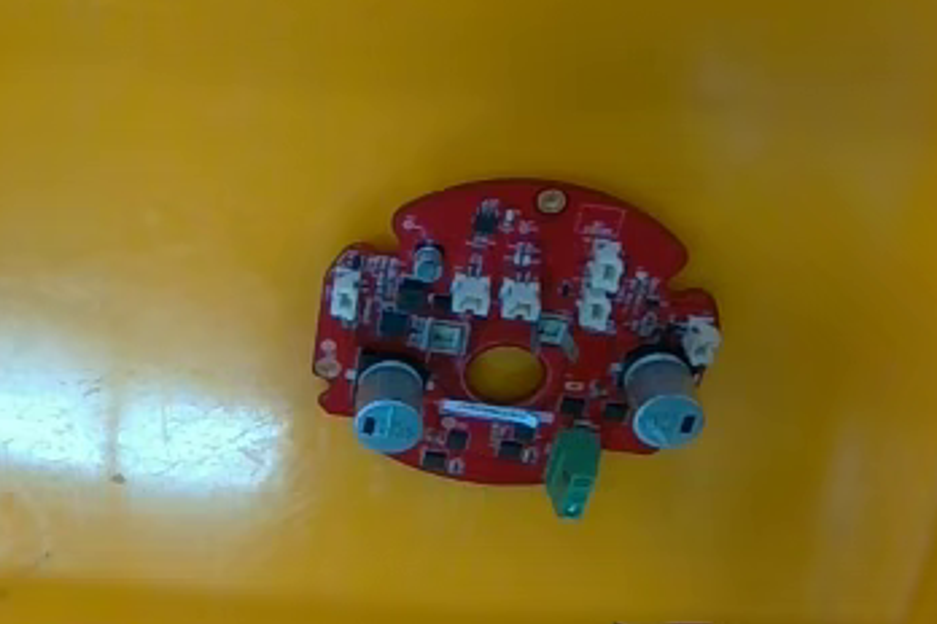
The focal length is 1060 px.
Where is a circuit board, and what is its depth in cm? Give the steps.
Pixel: (577, 283)
Edge pixels: (316, 330), (717, 330)
Size in the image = 717 - 316 = 401 px
Physical size ~ 9.2 cm
Depth = focal length * physical size / size in the image = 1060 * 9.2 / 401 = 24.3 cm
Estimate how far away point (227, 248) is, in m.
0.248
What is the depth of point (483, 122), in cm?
23.5
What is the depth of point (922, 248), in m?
0.245
